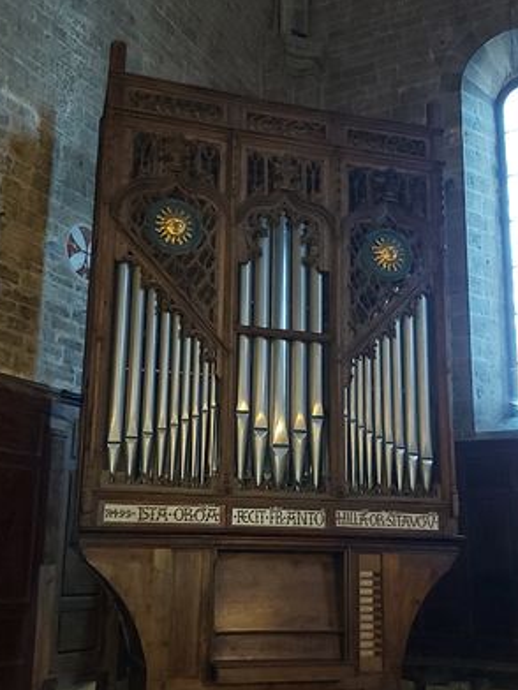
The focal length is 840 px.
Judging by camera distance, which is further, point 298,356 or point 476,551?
point 476,551

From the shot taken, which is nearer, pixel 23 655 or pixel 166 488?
pixel 166 488

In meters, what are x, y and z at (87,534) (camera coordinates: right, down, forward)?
(-1.00, 1.10, 4.88)

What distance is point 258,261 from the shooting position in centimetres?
572

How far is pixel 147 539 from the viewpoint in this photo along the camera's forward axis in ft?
16.3

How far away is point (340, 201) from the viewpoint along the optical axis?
19.5ft

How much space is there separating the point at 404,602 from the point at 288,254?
2.45 metres

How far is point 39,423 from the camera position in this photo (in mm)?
6966

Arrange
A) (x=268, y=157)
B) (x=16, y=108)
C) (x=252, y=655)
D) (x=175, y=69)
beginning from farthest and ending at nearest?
(x=175, y=69) → (x=16, y=108) → (x=268, y=157) → (x=252, y=655)

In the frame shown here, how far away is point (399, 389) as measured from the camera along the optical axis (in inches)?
225

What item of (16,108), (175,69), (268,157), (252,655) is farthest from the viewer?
(175,69)

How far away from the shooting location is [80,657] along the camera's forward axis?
274 inches

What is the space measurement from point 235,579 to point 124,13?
5921 mm

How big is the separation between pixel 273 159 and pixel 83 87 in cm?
281

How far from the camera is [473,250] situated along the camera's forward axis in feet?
30.7

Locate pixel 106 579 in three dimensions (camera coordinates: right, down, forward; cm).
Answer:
(-89, 138, 490)

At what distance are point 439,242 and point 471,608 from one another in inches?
155

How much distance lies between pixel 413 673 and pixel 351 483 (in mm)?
3738

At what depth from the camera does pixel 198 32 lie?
962cm

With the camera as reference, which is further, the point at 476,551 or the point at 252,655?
the point at 476,551

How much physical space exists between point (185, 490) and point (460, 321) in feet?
16.1

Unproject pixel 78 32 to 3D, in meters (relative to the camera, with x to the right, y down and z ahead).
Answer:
(-1.67, -2.89, 7.94)

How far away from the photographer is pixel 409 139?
20.6 ft
